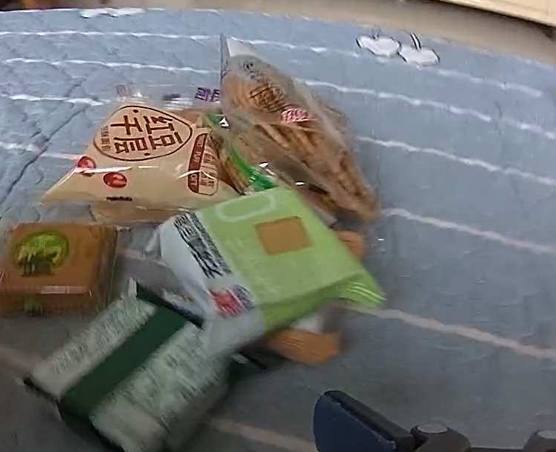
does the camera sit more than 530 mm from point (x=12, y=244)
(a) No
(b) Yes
(a) No
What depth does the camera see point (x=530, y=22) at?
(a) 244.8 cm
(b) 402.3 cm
(a) 244.8 cm
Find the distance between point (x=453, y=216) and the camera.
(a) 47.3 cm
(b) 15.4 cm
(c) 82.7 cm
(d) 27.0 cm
(d) 27.0 cm
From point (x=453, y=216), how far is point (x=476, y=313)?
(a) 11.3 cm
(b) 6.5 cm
(b) 6.5 cm
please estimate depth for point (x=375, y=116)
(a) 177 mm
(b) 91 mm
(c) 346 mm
(c) 346 mm
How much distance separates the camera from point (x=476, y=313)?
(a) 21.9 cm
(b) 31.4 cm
(a) 21.9 cm
